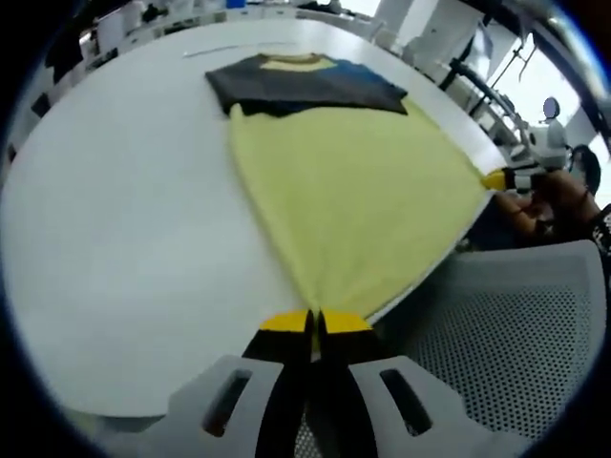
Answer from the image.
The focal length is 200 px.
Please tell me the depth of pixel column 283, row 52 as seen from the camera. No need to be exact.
Its depth is about 12 inches.

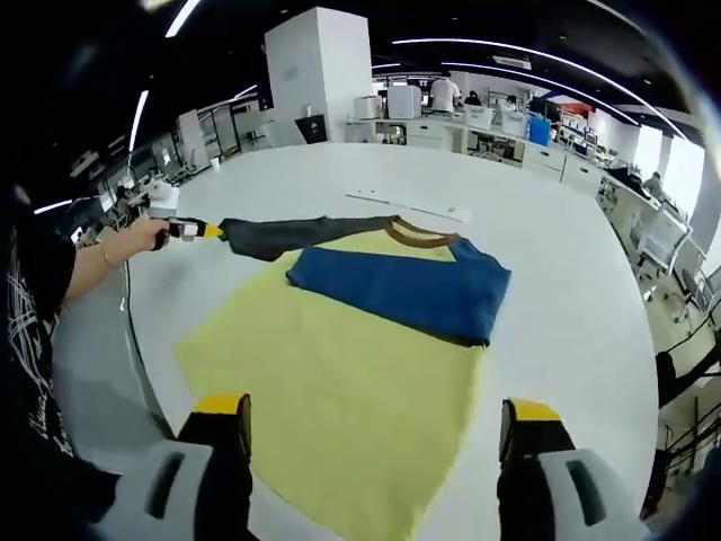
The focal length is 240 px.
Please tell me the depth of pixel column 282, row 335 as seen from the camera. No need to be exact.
Its depth is about 11 inches.

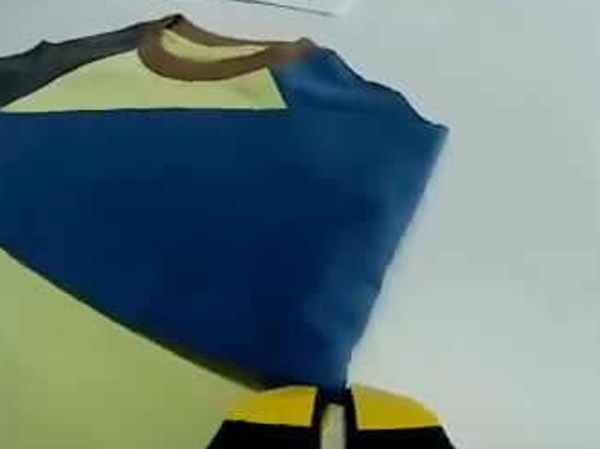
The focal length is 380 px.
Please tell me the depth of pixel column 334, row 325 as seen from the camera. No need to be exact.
Its depth is about 5 inches.

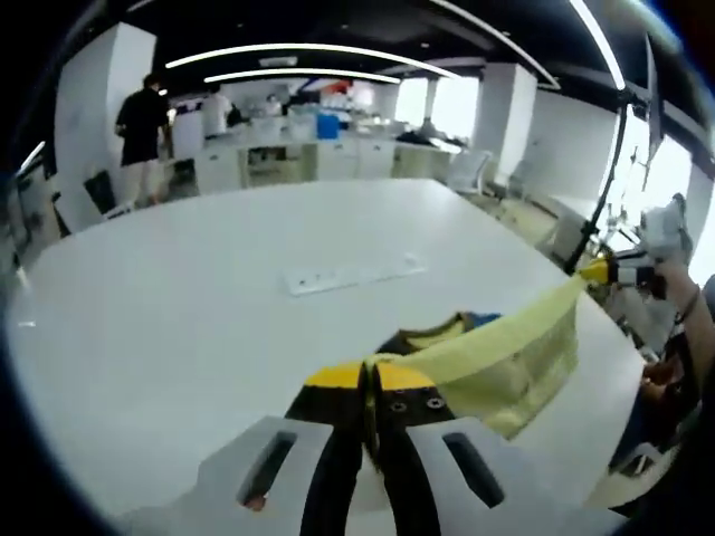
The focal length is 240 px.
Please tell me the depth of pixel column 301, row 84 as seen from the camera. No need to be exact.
Its depth is about 185 inches.

